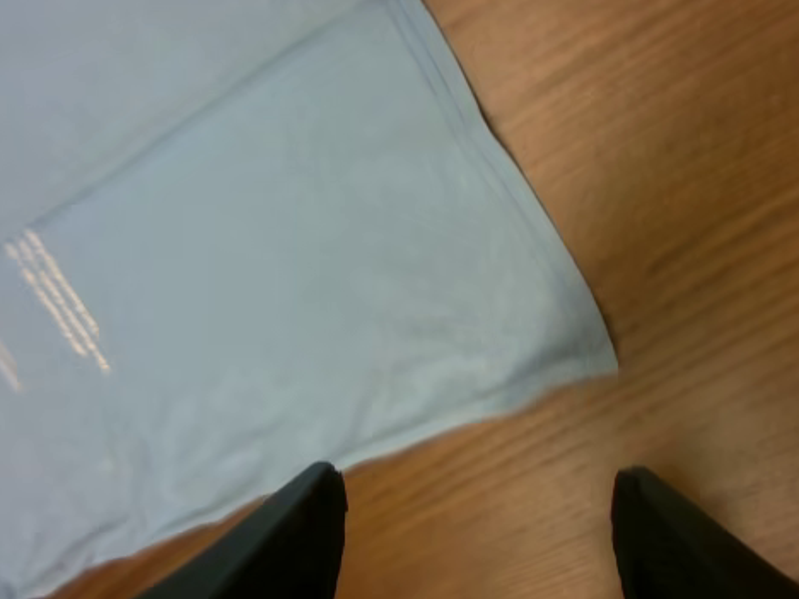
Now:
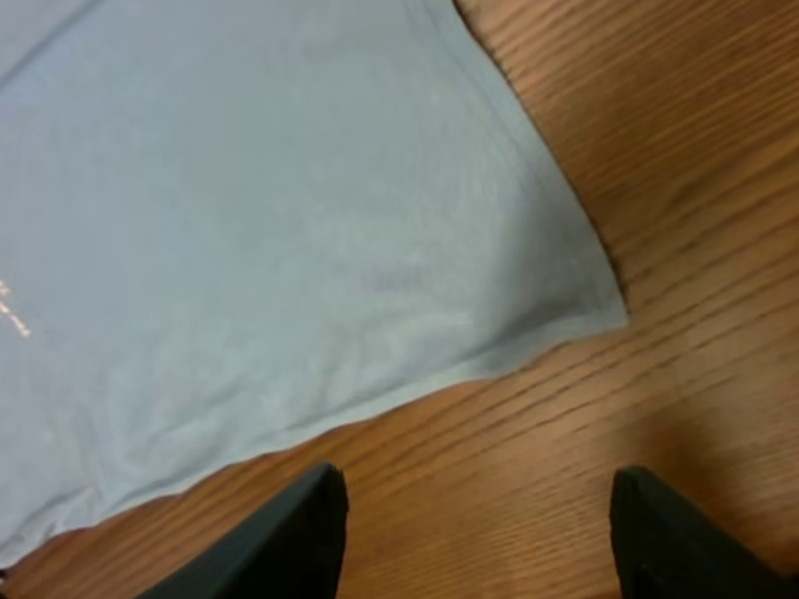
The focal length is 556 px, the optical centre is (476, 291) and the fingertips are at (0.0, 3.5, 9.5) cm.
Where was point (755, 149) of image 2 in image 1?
[717, 226]
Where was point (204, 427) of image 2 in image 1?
[245, 459]
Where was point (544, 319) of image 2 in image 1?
[546, 363]
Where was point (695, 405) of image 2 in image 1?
[680, 448]
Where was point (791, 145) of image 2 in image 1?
[745, 224]
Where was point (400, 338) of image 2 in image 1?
[424, 381]
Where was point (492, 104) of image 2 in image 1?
[508, 188]
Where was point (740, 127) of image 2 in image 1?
[703, 208]
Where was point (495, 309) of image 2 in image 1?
[506, 356]
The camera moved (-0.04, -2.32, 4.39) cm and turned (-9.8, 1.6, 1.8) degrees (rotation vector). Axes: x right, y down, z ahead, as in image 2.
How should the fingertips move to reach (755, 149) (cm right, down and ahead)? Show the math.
In image 1: (717, 226)
Lens distortion: small
Without the rotation = (717, 226) rotated by (9.8, -1.6, -1.8) degrees = (703, 120)
Parallax in x = 703 - 755 = -52 px
Pixels from centre = 703 - 476 = 227 px
Depth = (focal length * move right - pixels from centre * move ahead) / parallax = (556 * (-0.04) - 227 * 4.39) / (-52) = (-22.24 - 996.53) / (-52) = -1018.77 / (-52) = 19.6 cm
Right of the camera = (x - centre x) * depth / focal length = (755 - 476) * 19.6 / 556 = 9.8 cm
Down from the camera = (y - centre y) * depth / focal length = (149 - 291) * 19.6 / 556 = -5.0 cm
Offset = (right, down, depth) - fingertips = (9.8, -5.0, 19.6) - (0.0, 3.5, 9.5) = (9.8, -8.5, 10.1) cm
Between the fingers? no
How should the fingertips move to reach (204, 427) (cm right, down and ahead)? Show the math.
In image 1: (245, 459)
Lens distortion: small
Without the rotation = (245, 459) rotated by (9.8, -1.6, -1.8) degrees = (239, 368)
Parallax in y = 368 - 427 = -59 px
Pixels from centre = 368 - 291 = 77 px
Depth = (focal length * move down - pixels from centre * move ahead) / parallax = (556 * (-2.32) - 77 * 4.39) / (-59) = (-1289.92 - 338.03) / (-59) = -1627.95 / (-59) = 27.6 cm
Right of the camera ~ -13.7 cm
Down from the camera ~ 6.8 cm
Offset = (right, down, depth) - fingertips = (-13.7, 6.8, 27.6) - (0.0, 3.5, 9.5) = (-13.7, 3.3, 18.1) cm
Between the fingers? no
